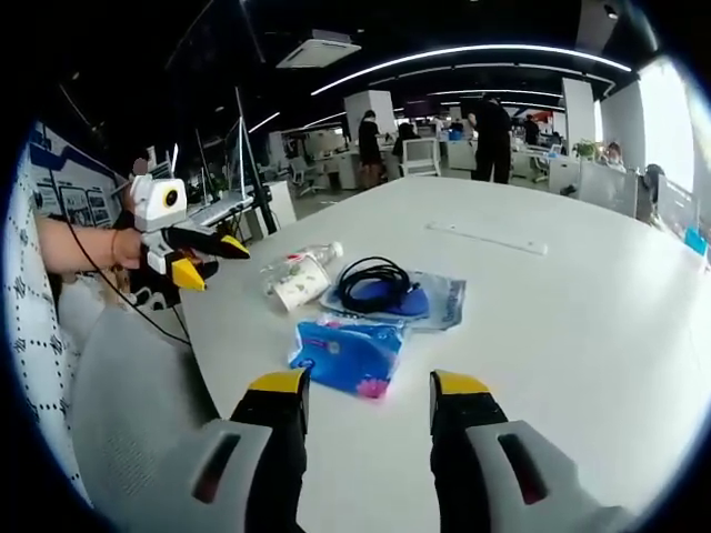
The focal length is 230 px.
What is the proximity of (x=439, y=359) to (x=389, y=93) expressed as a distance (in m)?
5.984

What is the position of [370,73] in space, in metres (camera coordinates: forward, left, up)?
(4.005, -0.094, 4.551)

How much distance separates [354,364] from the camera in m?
0.253

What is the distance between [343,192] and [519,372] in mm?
4371

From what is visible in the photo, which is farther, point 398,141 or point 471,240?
point 398,141

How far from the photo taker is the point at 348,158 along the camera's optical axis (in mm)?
4034

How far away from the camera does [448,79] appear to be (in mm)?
3889

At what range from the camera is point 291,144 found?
488.7 cm

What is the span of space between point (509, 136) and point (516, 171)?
8.114 feet

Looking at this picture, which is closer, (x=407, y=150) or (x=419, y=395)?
(x=419, y=395)

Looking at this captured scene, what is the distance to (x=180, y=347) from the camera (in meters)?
0.333

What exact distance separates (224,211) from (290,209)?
1.661 metres

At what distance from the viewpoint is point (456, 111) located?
415.9cm

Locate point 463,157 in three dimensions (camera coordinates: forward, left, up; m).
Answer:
(4.047, -1.966, 2.288)

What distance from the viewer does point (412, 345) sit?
27.9 cm

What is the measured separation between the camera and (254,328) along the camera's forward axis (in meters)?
0.349

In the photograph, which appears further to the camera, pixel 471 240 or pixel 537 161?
pixel 537 161
